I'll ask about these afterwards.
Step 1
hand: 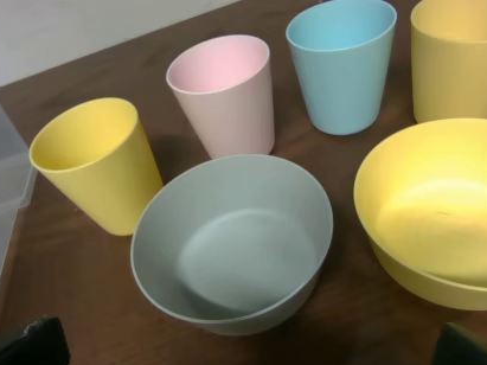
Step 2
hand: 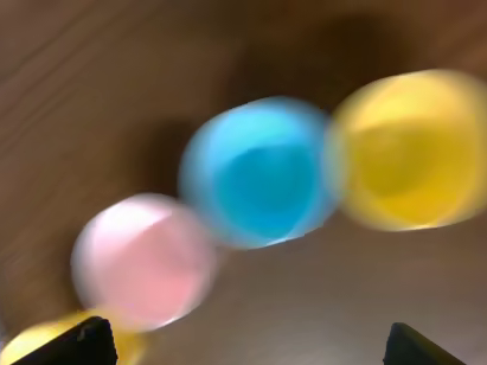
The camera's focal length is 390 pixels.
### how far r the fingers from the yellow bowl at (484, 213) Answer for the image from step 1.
212 mm

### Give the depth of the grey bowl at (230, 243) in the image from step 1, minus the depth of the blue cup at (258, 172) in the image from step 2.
50 mm

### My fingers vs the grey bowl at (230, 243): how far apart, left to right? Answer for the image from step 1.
left 11 mm

